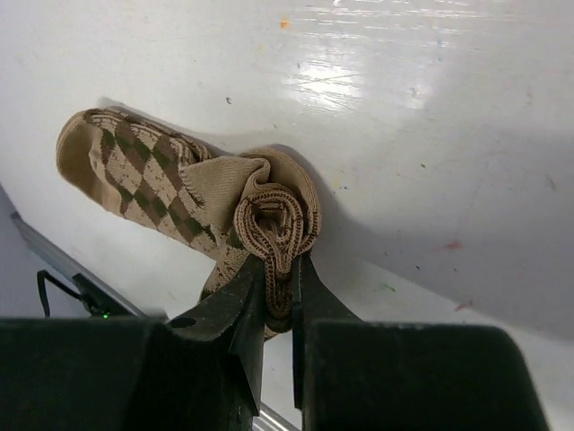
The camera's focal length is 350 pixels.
Please identify which of point (45, 226) and point (558, 342) is nearest the camera. Answer in a sentence. Point (558, 342) is in front.
I'd like the distance from the camera to point (177, 83). Tell me briefly. Roughly 161 mm from the viewpoint.
I'm checking: point (231, 289) further than 60 mm from the camera? Answer yes or no. yes
Camera distance of point (511, 315)? Tell me briefly. Looks like 120 mm.
What's the camera's distance to point (322, 119)? Tell me briefly. Roughly 125 mm from the viewpoint.
